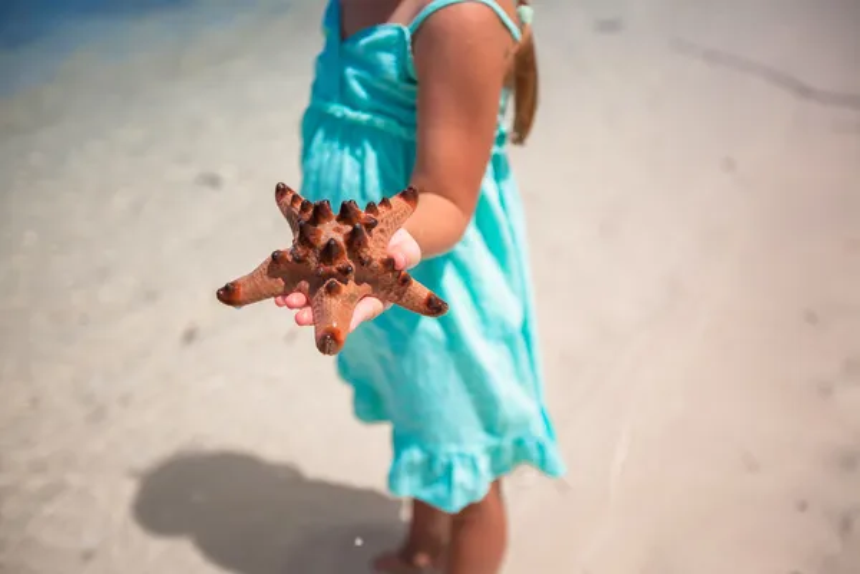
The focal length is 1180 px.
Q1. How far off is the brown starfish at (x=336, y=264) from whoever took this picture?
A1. 35.4 in

